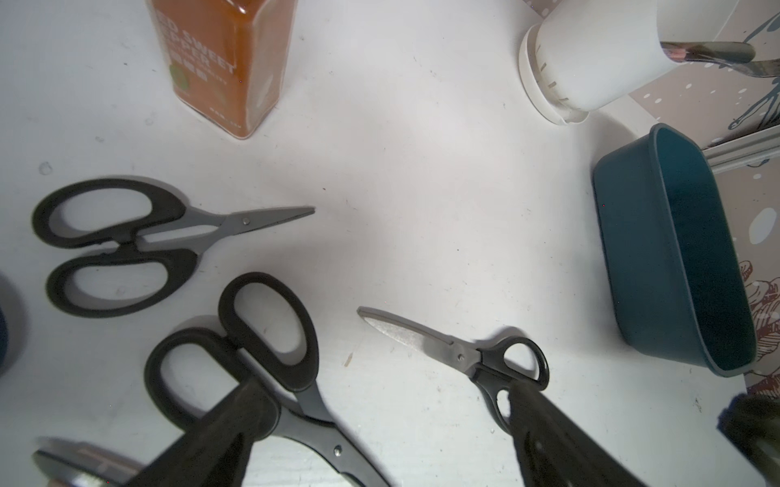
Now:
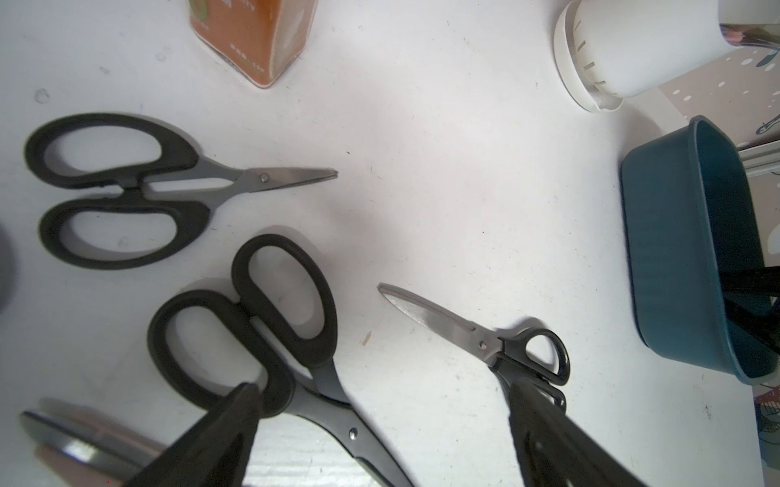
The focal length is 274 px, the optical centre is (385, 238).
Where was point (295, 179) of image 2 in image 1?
[275, 219]
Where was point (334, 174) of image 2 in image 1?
[311, 210]
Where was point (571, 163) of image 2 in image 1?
[543, 175]
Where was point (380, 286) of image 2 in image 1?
[360, 310]
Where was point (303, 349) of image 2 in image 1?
[287, 375]
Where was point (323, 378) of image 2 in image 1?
[308, 401]
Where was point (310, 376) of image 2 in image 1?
[295, 399]
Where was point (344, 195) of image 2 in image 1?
[322, 229]
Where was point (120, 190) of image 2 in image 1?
[116, 245]
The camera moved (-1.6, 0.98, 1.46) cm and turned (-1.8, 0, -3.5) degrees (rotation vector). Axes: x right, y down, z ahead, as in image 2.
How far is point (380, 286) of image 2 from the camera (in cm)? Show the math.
In image 1: (360, 310)
Lens distortion: small
Without the rotation = (360, 310) rotated by (1.8, 0, 3.5) degrees = (356, 299)
Shift in x = 356 - 380 = -24 px
Pixels from centre = 356 - 385 = -29 px
Depth = (focal length * move right - pixels from centre * move ahead) / shift = (274 * (-1.6) - (-29) * 1.46) / (-24) = (-438.4 - (-42.34)) / (-24) = -396.06 / (-24) = 16.5 cm
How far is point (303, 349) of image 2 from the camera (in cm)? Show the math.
In image 1: (287, 375)
Lens distortion: small, but non-square pixels can throw off triangulation
Depth by eye ≈ 13.0 cm
